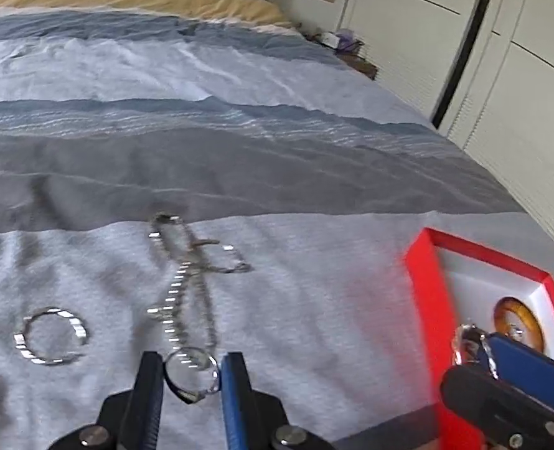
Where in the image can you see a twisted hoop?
(51, 335)

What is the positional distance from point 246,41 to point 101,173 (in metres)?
0.761

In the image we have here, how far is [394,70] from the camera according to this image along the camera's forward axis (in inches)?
64.60

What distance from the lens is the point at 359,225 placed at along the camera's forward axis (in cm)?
34.8

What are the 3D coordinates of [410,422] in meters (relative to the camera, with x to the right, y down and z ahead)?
(0.091, 0.120, 0.210)

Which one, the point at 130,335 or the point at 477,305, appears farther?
the point at 477,305

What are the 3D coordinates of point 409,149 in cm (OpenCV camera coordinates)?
(22.4, -12.6, 60.6)

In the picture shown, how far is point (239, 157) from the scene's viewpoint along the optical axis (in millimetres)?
385

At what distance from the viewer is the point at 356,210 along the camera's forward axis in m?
0.368

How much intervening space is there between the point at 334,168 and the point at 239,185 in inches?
5.22

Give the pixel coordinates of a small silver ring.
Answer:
(192, 375)

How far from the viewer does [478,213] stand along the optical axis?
48.5 cm

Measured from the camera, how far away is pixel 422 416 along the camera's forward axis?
21.7 cm

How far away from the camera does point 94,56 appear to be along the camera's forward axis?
554 millimetres

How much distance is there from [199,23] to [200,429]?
1.073 meters

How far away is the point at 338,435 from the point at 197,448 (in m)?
0.080

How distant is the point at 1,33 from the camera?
0.585 m

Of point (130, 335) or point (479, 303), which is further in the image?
point (479, 303)

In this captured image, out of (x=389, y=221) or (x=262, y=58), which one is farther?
(x=262, y=58)
